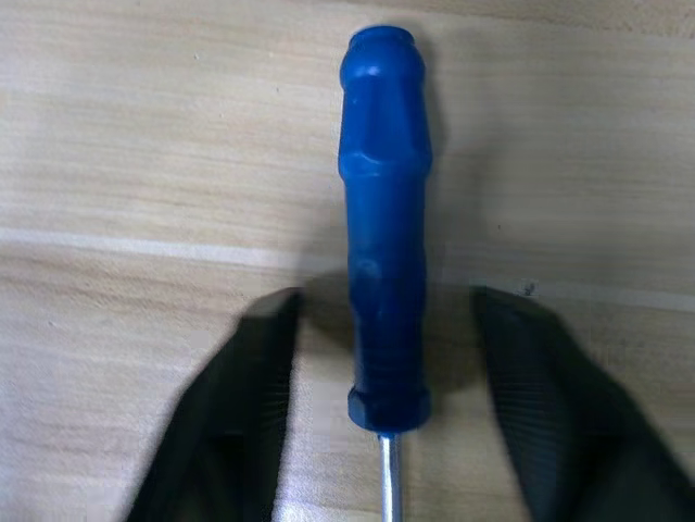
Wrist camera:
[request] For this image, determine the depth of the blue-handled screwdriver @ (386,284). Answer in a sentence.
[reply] The camera is separated from the blue-handled screwdriver @ (386,284) by 4 inches.
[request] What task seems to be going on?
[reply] Picking up a screwdriver
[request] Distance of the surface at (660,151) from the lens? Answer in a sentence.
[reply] The estimated depth of the surface at (660,151) from the camera is 4 inches.
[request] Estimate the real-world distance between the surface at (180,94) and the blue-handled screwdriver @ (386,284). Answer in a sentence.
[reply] The vector from the surface at (180,94) to the blue-handled screwdriver @ (386,284) has a length of 3 inches.
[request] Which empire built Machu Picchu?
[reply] The Inca Empire built Machu Picchu.
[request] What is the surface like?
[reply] It is a light surface with a wood-grain look.
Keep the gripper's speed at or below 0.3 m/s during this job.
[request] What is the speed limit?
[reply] The gripper's speed limit is 0.3 m/s.
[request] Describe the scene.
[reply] A tool with a blue handle and a metal shaft, which looks like a screwdriver, lies on a pale wood-grain surface. Two dark, blurry gripper fingers are on either side of it, and soft shadows fall around the handle.
